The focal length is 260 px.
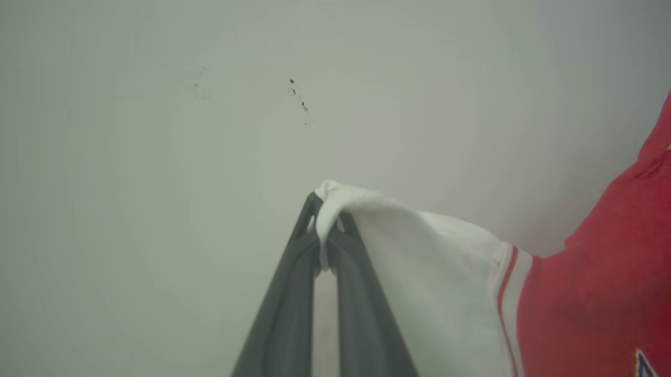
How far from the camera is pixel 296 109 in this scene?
26.3 cm

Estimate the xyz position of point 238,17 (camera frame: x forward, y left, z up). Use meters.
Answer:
(0.257, 0.099, 0.168)

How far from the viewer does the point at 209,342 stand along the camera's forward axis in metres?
0.245

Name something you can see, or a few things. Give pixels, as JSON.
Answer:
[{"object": "garment", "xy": [593, 299]}]

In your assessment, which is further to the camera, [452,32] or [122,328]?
[452,32]

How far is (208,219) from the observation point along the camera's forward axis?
24.9 centimetres

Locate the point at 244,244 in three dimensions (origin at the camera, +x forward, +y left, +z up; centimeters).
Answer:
(25.2, 9.0, -6.3)

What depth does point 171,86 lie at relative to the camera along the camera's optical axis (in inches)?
9.71

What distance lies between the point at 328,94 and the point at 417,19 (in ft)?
0.450

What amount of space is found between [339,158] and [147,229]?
200mm

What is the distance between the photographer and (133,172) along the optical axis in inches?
9.48

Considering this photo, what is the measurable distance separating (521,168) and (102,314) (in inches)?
18.27

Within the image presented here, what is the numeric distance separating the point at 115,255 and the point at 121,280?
0.025 meters

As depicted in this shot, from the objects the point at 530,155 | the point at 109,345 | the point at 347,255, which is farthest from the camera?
the point at 530,155

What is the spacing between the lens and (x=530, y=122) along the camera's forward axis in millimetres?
294

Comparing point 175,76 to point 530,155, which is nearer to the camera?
point 175,76

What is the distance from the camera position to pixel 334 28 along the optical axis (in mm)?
272

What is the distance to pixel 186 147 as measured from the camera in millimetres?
248
